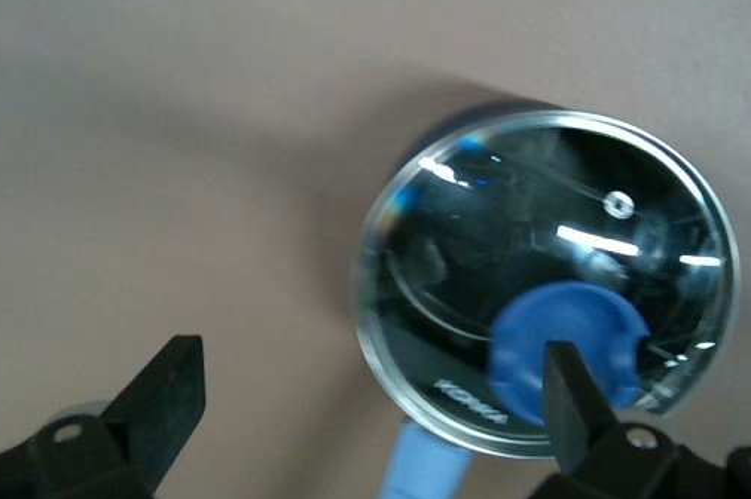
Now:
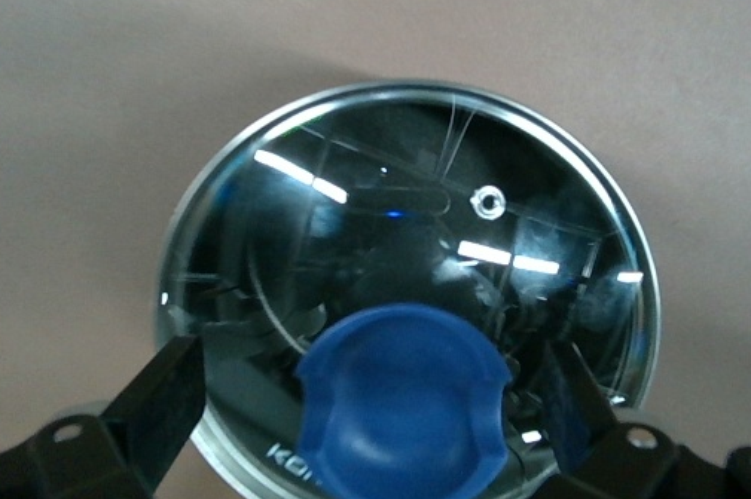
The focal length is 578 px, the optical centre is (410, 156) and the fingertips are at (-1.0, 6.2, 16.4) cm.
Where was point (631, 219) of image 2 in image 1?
[719, 216]
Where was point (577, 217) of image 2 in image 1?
[681, 216]
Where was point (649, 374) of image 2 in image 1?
[727, 331]
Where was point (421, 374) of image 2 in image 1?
[580, 331]
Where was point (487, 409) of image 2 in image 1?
[623, 355]
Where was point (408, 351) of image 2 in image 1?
[572, 314]
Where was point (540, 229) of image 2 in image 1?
[654, 224]
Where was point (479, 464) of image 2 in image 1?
[617, 390]
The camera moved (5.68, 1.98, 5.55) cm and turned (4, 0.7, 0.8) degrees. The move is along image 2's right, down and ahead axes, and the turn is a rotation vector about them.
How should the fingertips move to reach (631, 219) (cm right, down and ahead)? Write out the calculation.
Same point in image 1: (719, 216)
Lens distortion: small
Without the rotation = (719, 216) rotated by (-4, -0.7, -0.8) degrees = (714, 252)
Shift in x = 714 − 631 = 83 px
Pixels from centre = 714 − 410 = 304 px
Depth = (focal length × move right − pixels from centre × move ahead) ÷ shift = (578 × 5.68 − 304 × 5.55) ÷ 83 = (3283.04 − 1687.2) ÷ 83 = 1595.84 ÷ 83 = 19.2 cm
Right of the camera = (x − centre x) × depth ÷ focal length = (631 − 410) × 19.2 ÷ 578 = 7.3 cm
Down from the camera = (y − centre y) × depth ÷ focal length = (219 − 156) × 19.2 ÷ 578 = 2.1 cm
Offset = (right, down, depth) − fingertips = (7.3, 2.1, 19.2) − (-1.0, 6.2, 16.4) = (8.3, -4.1, 2.8) cm
Between the fingers? no
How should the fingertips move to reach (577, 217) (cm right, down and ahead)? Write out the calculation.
Same point in image 1: (681, 216)
Lens distortion: small
Without the rotation = (681, 216) rotated by (-4, -0.7, -0.8) degrees = (676, 253)
Shift in x = 676 − 577 = 99 px
Pixels from centre = 676 − 410 = 266 px
Depth = (focal length × move right − pixels from centre × move ahead) ÷ shift = (578 × 5.68 − 266 × 5.55) ÷ 99 = (3283.04 − 1476.3) ÷ 99 = 1806.74 ÷ 99 = 18.2 cm
Right of the camera = (x − centre x) × depth ÷ focal length = (577 − 410) × 18.2 ÷ 578 = 5.3 cm
Down from the camera = (y − centre y) × depth ÷ focal length = (217 − 156) × 18.2 ÷ 578 = 1.9 cm
Offset = (right, down, depth) − fingertips = (5.3, 1.9, 18.2) − (-1.0, 6.2, 16.4) = (6.3, -4.3, 1.8) cm
Between the fingers? no
